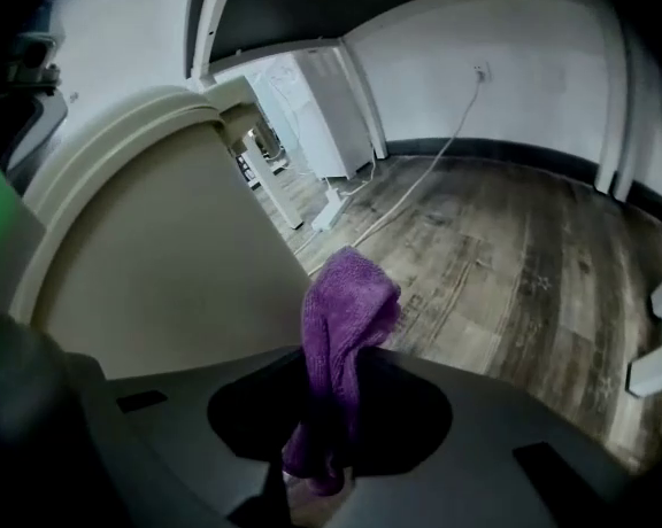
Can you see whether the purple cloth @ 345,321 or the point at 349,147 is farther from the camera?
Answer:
the point at 349,147
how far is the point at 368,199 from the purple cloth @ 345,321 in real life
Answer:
67.4 cm
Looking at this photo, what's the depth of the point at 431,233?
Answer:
42.4 cm
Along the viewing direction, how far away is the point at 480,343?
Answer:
22.1 cm
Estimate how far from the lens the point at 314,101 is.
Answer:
62.9 cm
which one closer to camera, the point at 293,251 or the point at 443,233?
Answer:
the point at 443,233
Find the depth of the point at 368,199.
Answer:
67.7 cm
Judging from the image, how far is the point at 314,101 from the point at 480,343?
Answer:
103.7 cm
